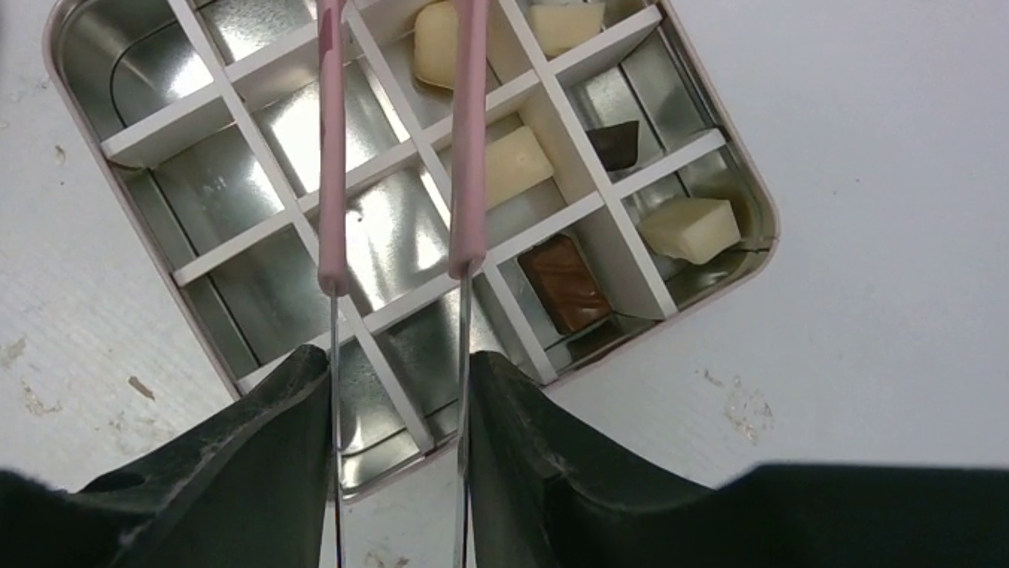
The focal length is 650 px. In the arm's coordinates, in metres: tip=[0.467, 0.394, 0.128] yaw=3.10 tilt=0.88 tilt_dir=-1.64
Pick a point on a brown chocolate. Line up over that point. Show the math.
Brown chocolate: pixel (553, 266)
Where the gripper would land: (391, 327)
Gap right in the image ≈ 0.060 m
Gap up in the image ≈ 0.024 m
Image right, in the arm's axes = (cos(yaw), sin(yaw)) = (cos(3.10), sin(3.10)) = (-0.999, 0.042)
Image up, in the arm's axes = (-sin(yaw), cos(yaw)) = (-0.042, -0.999)
Move = gap right × image right + gap up × image up = 0.060 × (-0.999, 0.042) + 0.024 × (-0.042, -0.999) = (-0.061, -0.021) m
Target = tip + move = (0.467, 0.394) + (-0.061, -0.021) = (0.406, 0.373) m
Length of the move = √((-0.061)² + (-0.021)²) = 0.065 m
Lined up before moving (within 0.02 m)? 0.065 ≥ 0.02, so no
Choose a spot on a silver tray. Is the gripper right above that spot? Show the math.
Silver tray: pixel (219, 221)
Where the gripper would land: (391, 327)
Gap right in the image ≈ -0.067 m
Gap up in the image ≈ 0.041 m
Image right, in the arm's axes = (cos(yaw), sin(yaw)) = (cos(3.10), sin(3.10)) = (-0.999, 0.042)
Image up, in the arm's axes = (-sin(yaw), cos(yaw)) = (-0.042, -0.999)
Move = gap right × image right + gap up × image up = -0.067 × (-0.999, 0.042) + 0.041 × (-0.042, -0.999) = (0.065, -0.044) m
Target = tip + move = (0.467, 0.394) + (0.065, -0.044) = (0.532, 0.350) m
Length of the move = √(0.065² + (-0.044)²) = 0.078 m
Lined up (within 0.02 m)? 0.078 ≥ 0.02, so no
